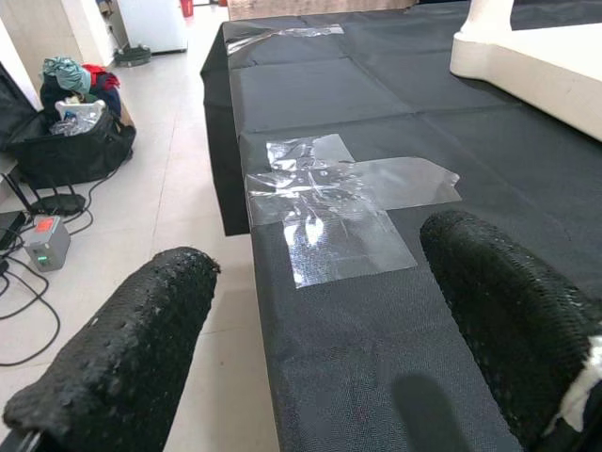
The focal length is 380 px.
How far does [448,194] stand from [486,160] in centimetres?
5.4

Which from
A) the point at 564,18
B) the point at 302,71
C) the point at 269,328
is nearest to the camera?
the point at 269,328

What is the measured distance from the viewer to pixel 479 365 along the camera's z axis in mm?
82

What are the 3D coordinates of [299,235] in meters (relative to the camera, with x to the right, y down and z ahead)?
(-0.002, 0.005, 0.202)

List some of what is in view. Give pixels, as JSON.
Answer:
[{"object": "crumpled clear plastic sheet", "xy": [329, 203]}]

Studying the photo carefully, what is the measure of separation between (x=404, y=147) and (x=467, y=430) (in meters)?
0.20

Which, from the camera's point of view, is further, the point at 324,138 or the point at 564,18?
the point at 564,18

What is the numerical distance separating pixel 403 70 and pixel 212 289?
0.39 metres

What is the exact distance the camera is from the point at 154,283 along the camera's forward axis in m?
0.08

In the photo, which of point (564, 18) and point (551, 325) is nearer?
point (551, 325)

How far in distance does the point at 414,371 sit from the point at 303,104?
0.909 ft

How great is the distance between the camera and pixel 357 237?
0.20 meters

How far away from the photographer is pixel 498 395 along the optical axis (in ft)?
0.25

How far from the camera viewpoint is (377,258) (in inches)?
7.28

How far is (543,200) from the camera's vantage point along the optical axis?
21.5 cm

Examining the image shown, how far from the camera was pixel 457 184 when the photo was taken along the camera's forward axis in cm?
23.3

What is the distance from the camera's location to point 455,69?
0.41 meters

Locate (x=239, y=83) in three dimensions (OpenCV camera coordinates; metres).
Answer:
(-0.070, -0.157, 0.427)
